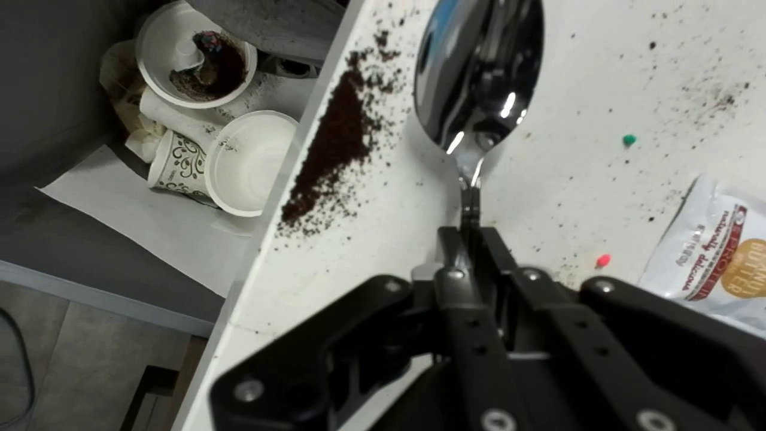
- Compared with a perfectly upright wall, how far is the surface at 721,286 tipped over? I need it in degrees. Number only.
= 85
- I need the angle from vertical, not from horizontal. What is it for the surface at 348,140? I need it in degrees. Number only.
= 89
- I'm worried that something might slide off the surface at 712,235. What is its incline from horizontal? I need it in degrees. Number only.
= 20
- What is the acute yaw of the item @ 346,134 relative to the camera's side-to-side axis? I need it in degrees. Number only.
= 64
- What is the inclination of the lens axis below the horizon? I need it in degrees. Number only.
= 66
